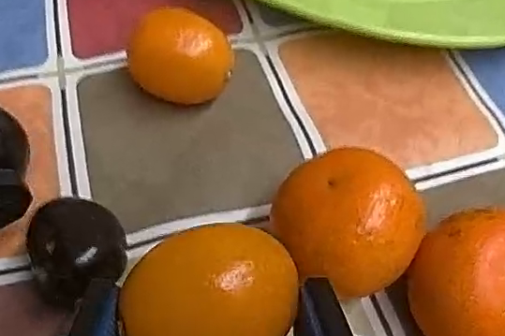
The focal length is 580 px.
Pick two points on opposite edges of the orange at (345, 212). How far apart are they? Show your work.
Physical span ≈ 3.7 cm
Edge pixels: (313, 159), (389, 283)
Span in the image = √((389 − 313)² + (283 − 159)²) = 145 px
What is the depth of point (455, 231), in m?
0.13
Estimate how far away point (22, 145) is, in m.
0.15
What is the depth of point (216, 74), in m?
0.18
